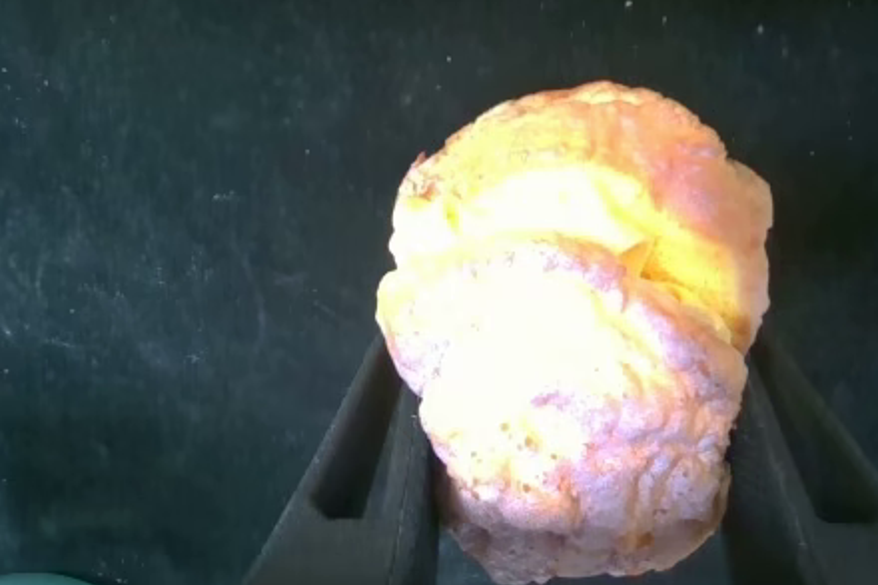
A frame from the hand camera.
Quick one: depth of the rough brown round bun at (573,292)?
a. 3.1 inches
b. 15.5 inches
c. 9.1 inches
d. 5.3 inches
a.

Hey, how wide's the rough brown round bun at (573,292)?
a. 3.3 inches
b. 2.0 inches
b.

